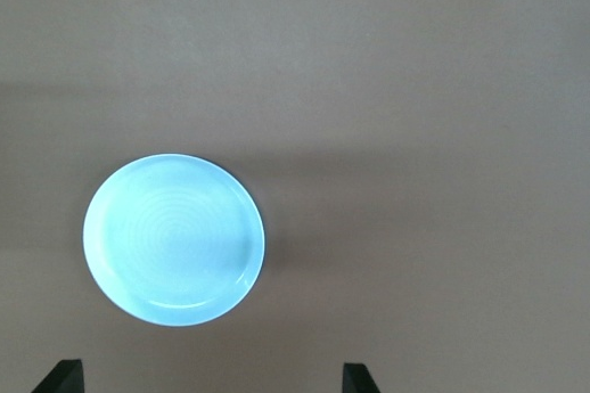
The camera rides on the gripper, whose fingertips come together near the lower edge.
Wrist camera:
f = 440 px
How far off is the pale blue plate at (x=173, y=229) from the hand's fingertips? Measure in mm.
311 mm.
